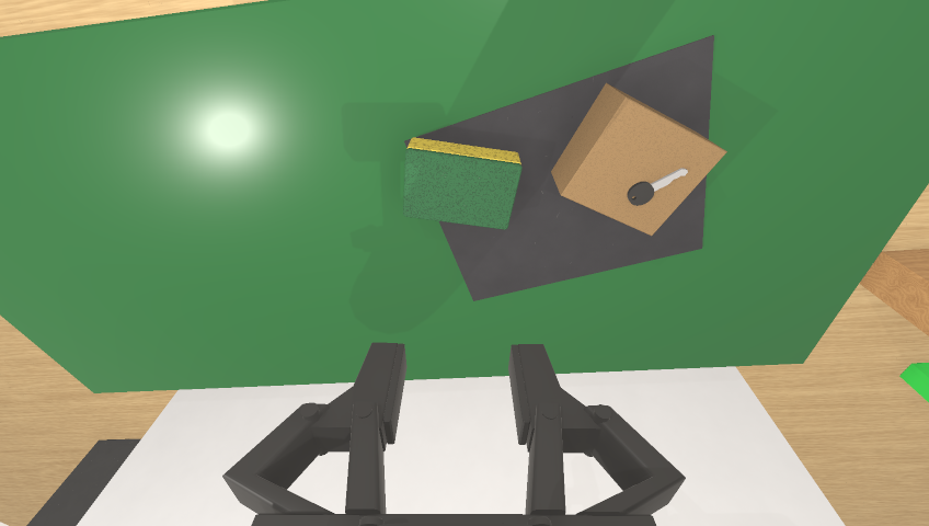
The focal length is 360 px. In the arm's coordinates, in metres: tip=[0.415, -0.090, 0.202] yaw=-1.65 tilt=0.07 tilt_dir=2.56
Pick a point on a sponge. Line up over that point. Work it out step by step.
Sponge: pixel (460, 183)
Where the gripper would land: (469, 127)
Offset right in the image ≈ -0.008 m
Offset up in the image ≈ -0.042 m
Image right, in the arm's axes = (cos(yaw), sin(yaw)) = (cos(-1.65), sin(-1.65)) = (-0.079, -0.997)
Image up, in the arm's axes = (-sin(yaw), cos(yaw)) = (0.997, -0.079)
Move = offset right × image right + offset up × image up = -0.008 × (-0.079, -0.997) + (-0.042) × (0.997, -0.079) = (-0.041, 0.011) m
Goal = tip + move = (0.415, -0.090) + (-0.041, 0.011) = (0.374, -0.079) m
Distance to move = √((-0.041)² + 0.011²) = 0.042 m
Lined up to begin with (within 0.02 m)? 0.042 ≥ 0.02, so no
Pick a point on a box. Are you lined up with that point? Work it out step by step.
Box: pixel (631, 157)
Where the gripper would land: (469, 127)
Offset right in the image ≈ 0.138 m
Offset up in the image ≈ -0.004 m
Image right, in the arm's axes = (cos(yaw), sin(yaw)) = (cos(-1.65), sin(-1.65)) = (-0.079, -0.997)
Image up, in the arm's axes = (-sin(yaw), cos(yaw)) = (0.997, -0.079)
Move = offset right × image right + offset up × image up = 0.138 × (-0.079, -0.997) + (-0.004) × (0.997, -0.079) = (-0.015, -0.137) m
Goal = tip + move = (0.415, -0.090) + (-0.015, -0.137) = (0.400, -0.227) m
Distance to move = √((-0.015)² + (-0.137)²) = 0.138 m
Lined up (within 0.02 m)? 0.138 ≥ 0.02, so no
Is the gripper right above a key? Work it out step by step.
Key: pixel (649, 190)
Where the gripper would land: (469, 127)
Offset right in the image ≈ 0.160 m
Offset up in the image ≈ -0.032 m
Image right, in the arm's axes = (cos(yaw), sin(yaw)) = (cos(-1.65), sin(-1.65)) = (-0.079, -0.997)
Image up, in the arm's axes = (-sin(yaw), cos(yaw)) = (0.997, -0.079)
Move = offset right × image right + offset up × image up = 0.160 × (-0.079, -0.997) + (-0.032) × (0.997, -0.079) = (-0.045, -0.157) m
Goal = tip + move = (0.415, -0.090) + (-0.045, -0.157) = (0.370, -0.247) m
Distance to move = √((-0.045)² + (-0.157)²) = 0.163 m
Lined up (within 0.02 m)? 0.163 ≥ 0.02, so no
